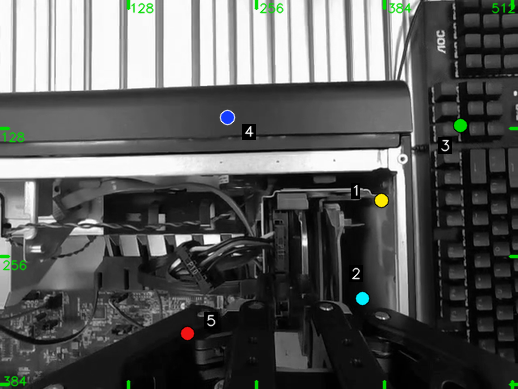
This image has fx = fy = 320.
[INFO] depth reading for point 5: 89 mm
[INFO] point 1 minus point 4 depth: 30 mm
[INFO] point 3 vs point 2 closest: Point 2
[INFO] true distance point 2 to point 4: 145 mm
